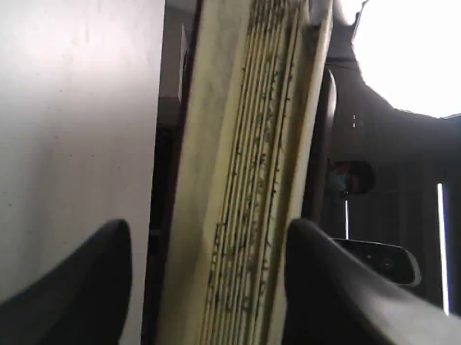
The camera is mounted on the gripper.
Question for the scene: gripper goes 9 centimetres ahead in its facing direction — is the spot seen at 247,167 still beyond it? Reply YES or NO.
Answer:
NO
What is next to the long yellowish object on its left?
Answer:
A smooth, pale grey panel is to the left of the long yellowish object.
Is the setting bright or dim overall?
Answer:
Dim, with a bright white patch
does the tool need to go right to center on the spot seen at 247,167
Reply YES or NO.
Answer:
YES
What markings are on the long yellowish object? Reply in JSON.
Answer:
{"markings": "rows of small dark specks along lengthwise lines"}
